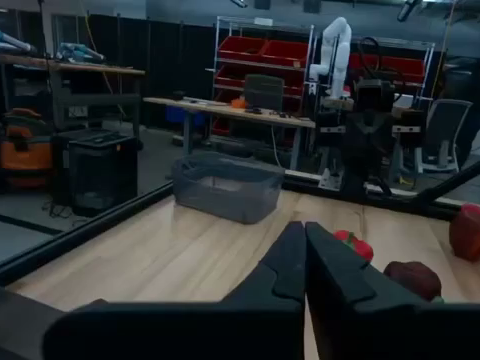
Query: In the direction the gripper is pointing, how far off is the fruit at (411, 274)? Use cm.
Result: Approximately 19.3 cm.
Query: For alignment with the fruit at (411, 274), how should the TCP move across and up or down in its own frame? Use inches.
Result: 5.1 in right / 6.0 in down.
